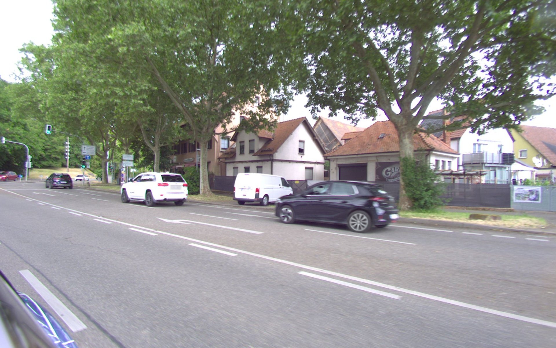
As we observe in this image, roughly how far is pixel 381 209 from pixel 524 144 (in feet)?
155

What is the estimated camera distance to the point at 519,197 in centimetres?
1891

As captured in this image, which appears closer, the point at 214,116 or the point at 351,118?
the point at 351,118

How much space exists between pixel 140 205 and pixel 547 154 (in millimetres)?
49789

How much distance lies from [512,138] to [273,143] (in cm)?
3001

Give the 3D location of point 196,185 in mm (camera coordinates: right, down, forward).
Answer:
(-3997, 629, 14884)

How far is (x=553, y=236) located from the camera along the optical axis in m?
7.71

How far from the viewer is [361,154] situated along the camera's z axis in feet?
83.1

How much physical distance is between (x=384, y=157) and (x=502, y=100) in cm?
1028

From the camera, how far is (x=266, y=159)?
87.8ft

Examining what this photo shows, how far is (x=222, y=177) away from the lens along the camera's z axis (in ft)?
96.8

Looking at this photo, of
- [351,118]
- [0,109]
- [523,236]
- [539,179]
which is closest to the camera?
[523,236]

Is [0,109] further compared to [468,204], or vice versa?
[0,109]

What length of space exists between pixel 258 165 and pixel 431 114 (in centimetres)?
1669

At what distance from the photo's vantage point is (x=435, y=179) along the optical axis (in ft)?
43.6

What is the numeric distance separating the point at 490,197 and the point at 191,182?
60.6 feet

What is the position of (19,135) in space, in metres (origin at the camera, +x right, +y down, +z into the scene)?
(-49.28, -7.09, 55.94)

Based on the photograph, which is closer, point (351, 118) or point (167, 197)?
point (167, 197)

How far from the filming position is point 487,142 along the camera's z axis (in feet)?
104

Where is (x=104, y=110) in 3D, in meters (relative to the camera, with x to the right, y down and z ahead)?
(-14.29, -5.16, 24.38)

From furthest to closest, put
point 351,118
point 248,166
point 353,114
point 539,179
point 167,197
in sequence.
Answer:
point 539,179
point 248,166
point 353,114
point 351,118
point 167,197

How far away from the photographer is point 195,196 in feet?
48.4

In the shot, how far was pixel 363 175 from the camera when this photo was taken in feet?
85.1
